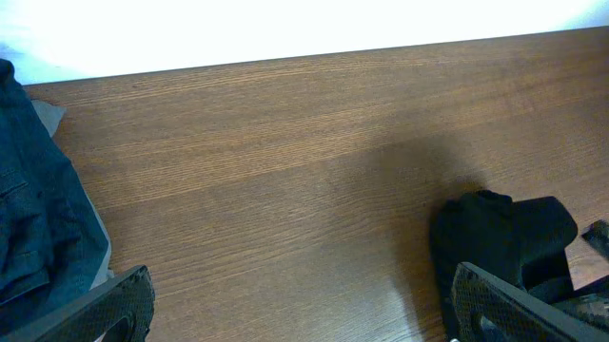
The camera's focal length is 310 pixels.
Prompt: Estimate depth: the spot at pixel <457, 123>. I need it in mm. Format: JSON
Response: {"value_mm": 484}

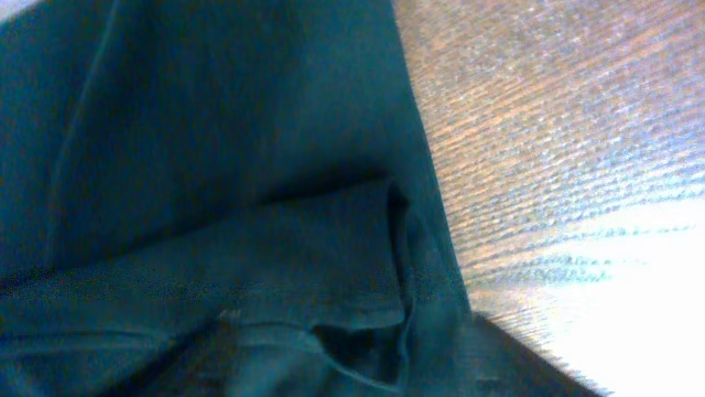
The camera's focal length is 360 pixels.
Prompt: Estimate depth: the spot at pixel <199, 276>. I need it in mm. Format: JSON
Response: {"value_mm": 179}

